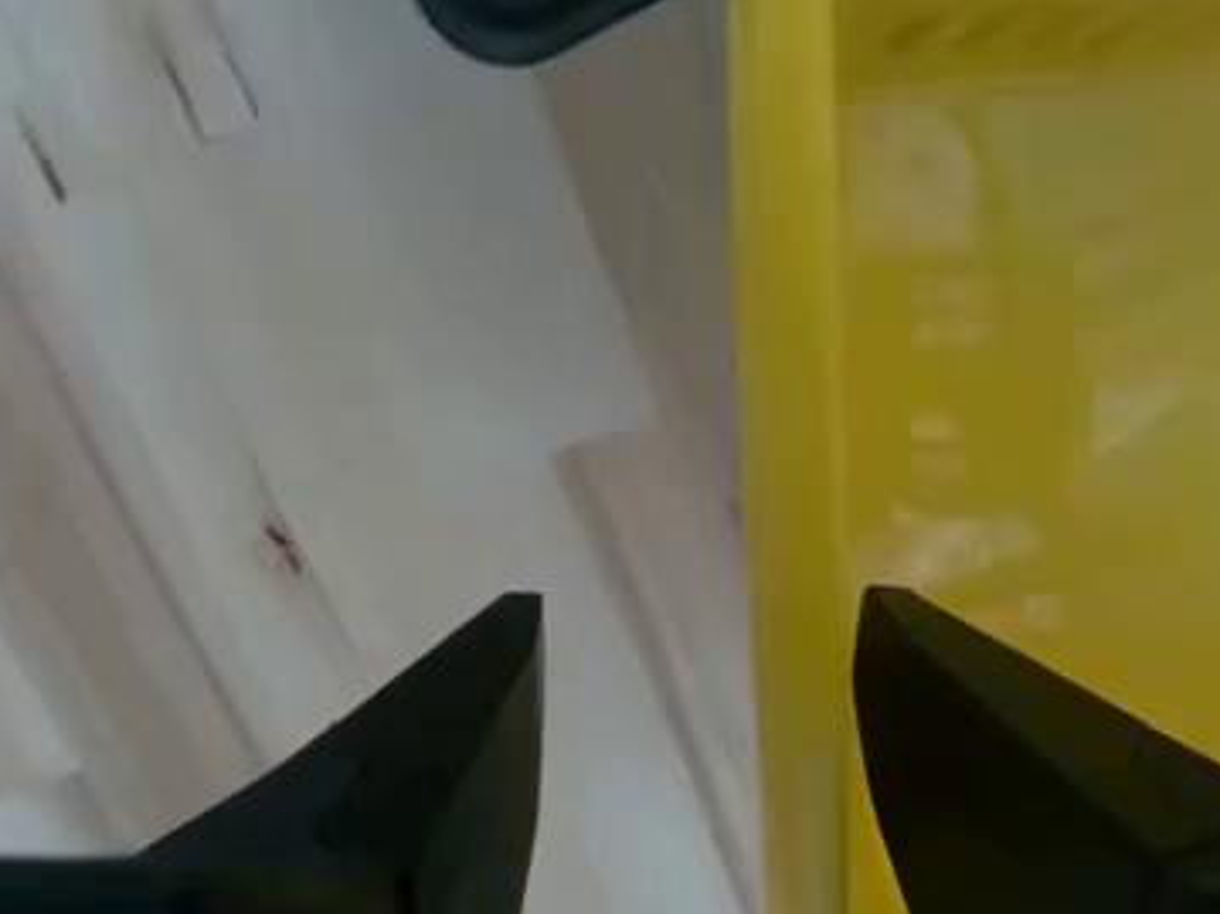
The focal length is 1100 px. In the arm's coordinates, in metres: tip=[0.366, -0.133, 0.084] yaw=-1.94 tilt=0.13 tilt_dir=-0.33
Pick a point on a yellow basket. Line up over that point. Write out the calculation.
Yellow basket: at (1197, 344)
Where the gripper would land: (664, 440)
Offset right in the picture ≈ 0.072 m
Offset up in the picture ≈ 0.022 m
Picture right, in the arm's axes = (cos(yaw), sin(yaw)) = (cos(-1.94), sin(-1.94)) = (-0.361, -0.933)
Picture up, in the arm's axes = (-sin(yaw), cos(yaw)) = (0.933, -0.361)
Move = offset right * picture right + offset up * picture up = 0.072 * (-0.361, -0.933) + 0.022 * (0.933, -0.361) = (-0.005, -0.075) m
Goal = tip + move = (0.366, -0.133) + (-0.005, -0.075) = (0.361, -0.208) m
Length of the move = sqrt((-0.005)^2 + (-0.075)^2) = 0.075 m
Lined up before the move (within 0.02 m)? 0.075 >= 0.02, so no
